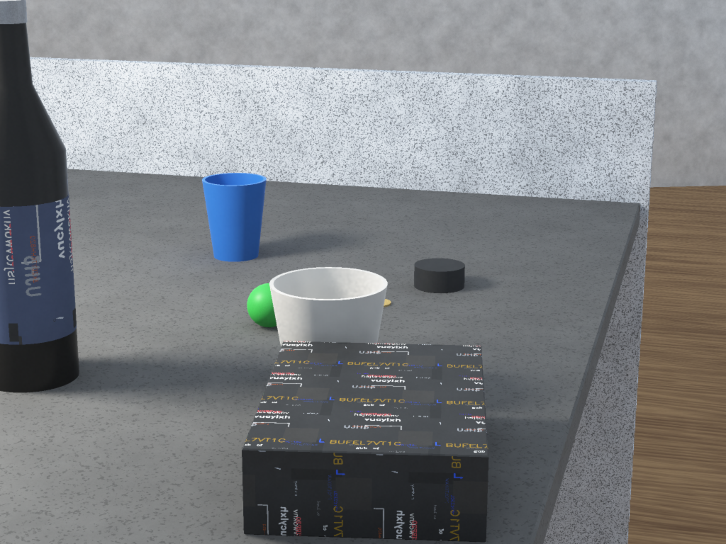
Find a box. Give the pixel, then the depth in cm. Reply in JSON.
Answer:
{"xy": [369, 443], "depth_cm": 79.9}

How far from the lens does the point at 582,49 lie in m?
4.624

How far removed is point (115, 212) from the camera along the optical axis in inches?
64.29

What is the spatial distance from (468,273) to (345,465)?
60.3cm

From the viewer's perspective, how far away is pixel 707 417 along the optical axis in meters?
2.662

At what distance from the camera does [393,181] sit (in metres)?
1.769

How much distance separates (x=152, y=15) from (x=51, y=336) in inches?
139.49

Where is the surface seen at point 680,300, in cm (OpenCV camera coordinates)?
(82.9, 7.5, 343.7)

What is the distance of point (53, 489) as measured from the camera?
2.847ft

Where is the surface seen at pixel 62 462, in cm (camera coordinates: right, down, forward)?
(-20.7, 13.2, 90.8)

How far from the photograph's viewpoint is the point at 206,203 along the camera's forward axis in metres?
1.407

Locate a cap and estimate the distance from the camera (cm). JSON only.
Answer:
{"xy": [439, 275], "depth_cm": 129.6}

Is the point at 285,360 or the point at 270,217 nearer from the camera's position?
the point at 285,360

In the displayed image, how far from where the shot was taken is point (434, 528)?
0.797 m

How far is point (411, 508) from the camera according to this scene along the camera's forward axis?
794 millimetres

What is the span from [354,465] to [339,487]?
0.018 m

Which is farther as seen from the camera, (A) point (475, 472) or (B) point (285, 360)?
(B) point (285, 360)

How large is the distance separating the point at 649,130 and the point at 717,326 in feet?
5.508

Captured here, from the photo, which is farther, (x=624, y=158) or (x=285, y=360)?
(x=624, y=158)
